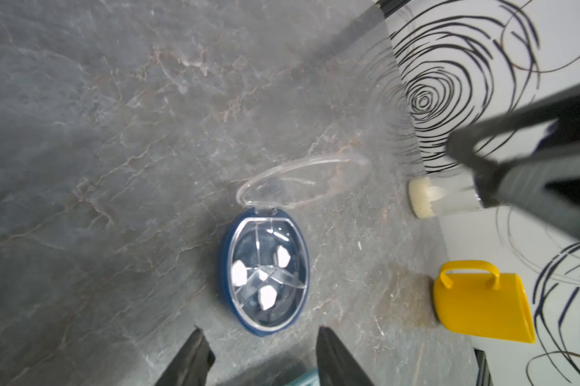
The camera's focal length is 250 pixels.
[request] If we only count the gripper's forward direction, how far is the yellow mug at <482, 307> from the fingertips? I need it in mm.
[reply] 169 mm
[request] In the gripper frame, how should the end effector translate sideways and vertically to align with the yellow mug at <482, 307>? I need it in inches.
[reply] 11.7 in right / 7.2 in down
